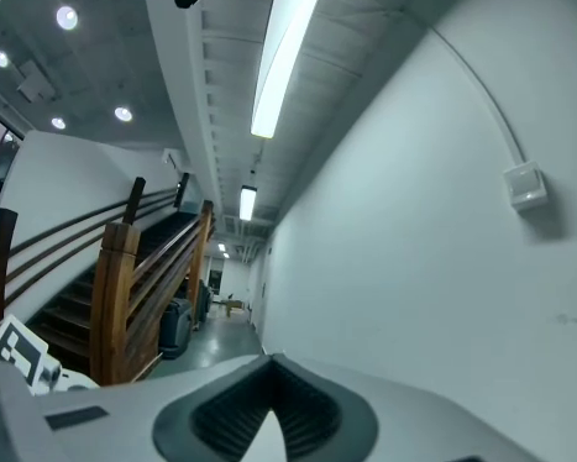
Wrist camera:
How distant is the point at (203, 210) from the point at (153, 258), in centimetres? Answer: 182
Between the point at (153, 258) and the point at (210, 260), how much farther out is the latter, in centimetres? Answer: 288
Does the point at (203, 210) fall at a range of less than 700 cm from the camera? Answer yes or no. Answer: Yes.
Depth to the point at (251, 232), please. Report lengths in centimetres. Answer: 408
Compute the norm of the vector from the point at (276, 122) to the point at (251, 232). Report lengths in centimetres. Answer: 297
